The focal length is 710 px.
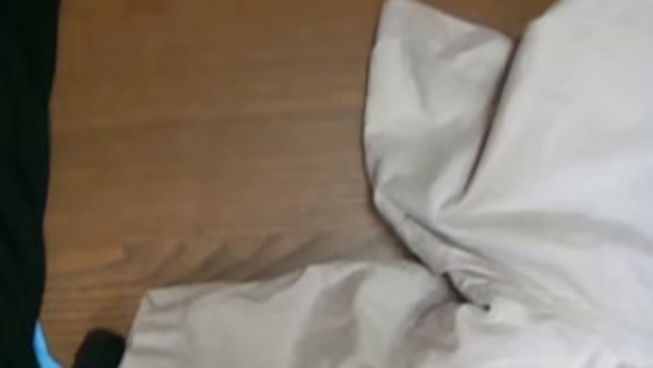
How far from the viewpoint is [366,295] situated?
1.567ft

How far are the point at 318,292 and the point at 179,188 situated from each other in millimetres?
121

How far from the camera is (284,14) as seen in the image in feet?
1.732

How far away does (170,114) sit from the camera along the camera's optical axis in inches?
20.07

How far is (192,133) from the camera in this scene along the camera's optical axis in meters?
0.507

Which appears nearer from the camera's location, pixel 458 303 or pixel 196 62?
pixel 458 303

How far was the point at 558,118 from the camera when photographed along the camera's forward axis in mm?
503

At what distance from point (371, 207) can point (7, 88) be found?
0.264m

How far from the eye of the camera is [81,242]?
48.8cm

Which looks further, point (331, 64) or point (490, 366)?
point (331, 64)

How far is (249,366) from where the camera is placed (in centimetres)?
46.2

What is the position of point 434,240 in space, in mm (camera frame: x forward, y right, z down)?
(485, 75, 39)

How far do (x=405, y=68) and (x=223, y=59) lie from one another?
133 millimetres

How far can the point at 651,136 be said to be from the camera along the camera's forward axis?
1.645 ft

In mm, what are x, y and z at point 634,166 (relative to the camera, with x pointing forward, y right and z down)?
(497, 222, -12)

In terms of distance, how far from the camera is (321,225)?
1.610ft

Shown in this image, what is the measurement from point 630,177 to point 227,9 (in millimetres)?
318

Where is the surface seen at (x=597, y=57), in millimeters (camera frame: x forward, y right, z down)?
(508, 199, -93)

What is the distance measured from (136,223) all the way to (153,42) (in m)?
0.134

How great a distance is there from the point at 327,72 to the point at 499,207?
157 mm

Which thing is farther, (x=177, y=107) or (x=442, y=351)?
(x=177, y=107)
